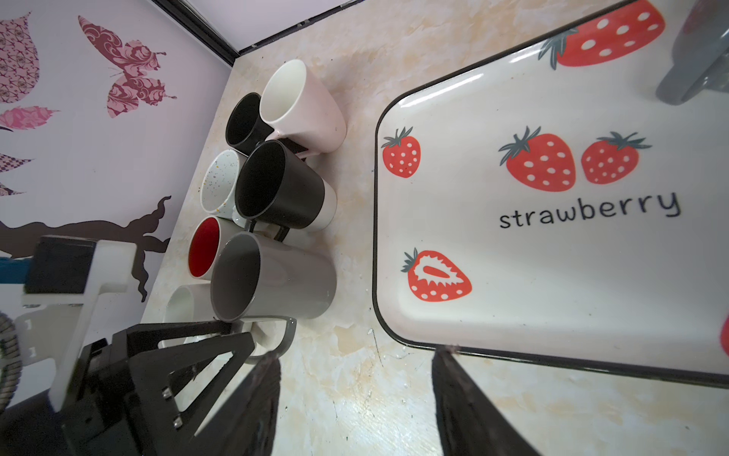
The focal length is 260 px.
Would a leftward sideways sweep of the gripper, in the camera's view, be the direction that could clip the mug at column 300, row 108? Answer: yes
Viewing the camera frame correctly, on which side of the gripper is the mug, right or left? Answer: left
